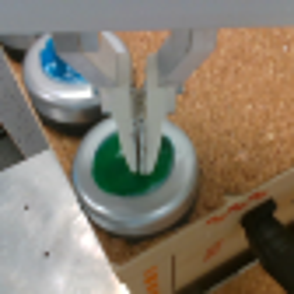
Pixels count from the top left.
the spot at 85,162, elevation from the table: 1.4 inches
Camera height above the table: 8.0 inches
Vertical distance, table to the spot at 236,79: 0.0 inches
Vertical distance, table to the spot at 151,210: 1.2 inches
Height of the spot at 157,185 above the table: 1.5 inches
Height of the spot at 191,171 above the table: 1.3 inches
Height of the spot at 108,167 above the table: 1.6 inches
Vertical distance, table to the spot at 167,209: 1.2 inches
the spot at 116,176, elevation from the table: 1.6 inches
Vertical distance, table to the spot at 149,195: 1.4 inches
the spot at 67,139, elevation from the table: 0.0 inches
